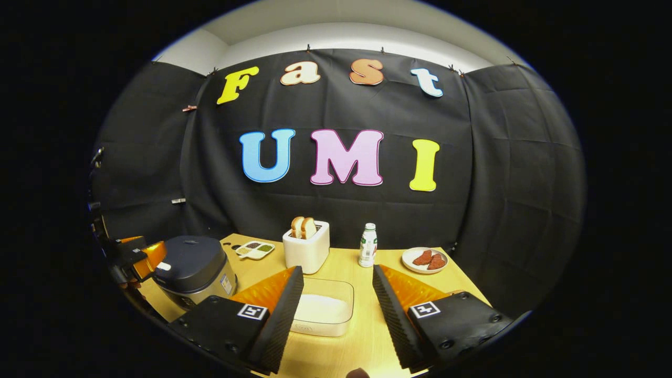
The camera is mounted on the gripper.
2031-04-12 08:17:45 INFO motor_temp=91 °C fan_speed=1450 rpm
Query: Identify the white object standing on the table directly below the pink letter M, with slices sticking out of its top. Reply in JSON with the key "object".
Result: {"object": "toaster"}
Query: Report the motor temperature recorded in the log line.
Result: The motor temperature recorded is 91 °C.
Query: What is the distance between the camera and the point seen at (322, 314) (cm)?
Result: 33.0 centimetres
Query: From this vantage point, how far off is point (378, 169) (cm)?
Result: 82.9 centimetres
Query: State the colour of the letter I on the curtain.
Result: Yellow
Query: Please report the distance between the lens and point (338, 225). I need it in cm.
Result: 87.4 centimetres
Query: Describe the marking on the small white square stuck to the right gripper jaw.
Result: A black-and-white square fiducial-style pattern
